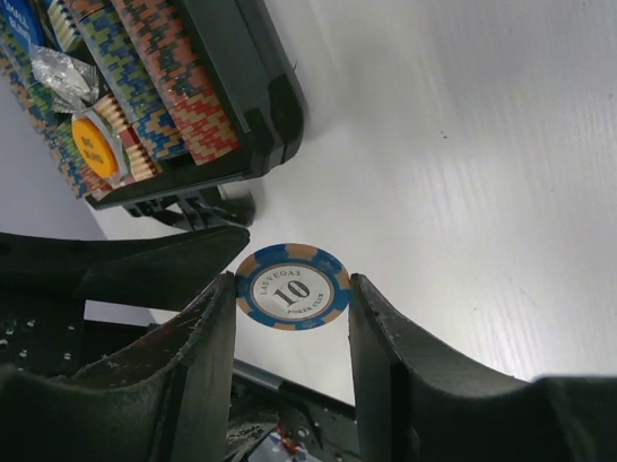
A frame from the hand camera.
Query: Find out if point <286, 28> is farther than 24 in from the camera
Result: no
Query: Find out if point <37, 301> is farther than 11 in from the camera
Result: no
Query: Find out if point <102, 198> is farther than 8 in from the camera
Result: yes
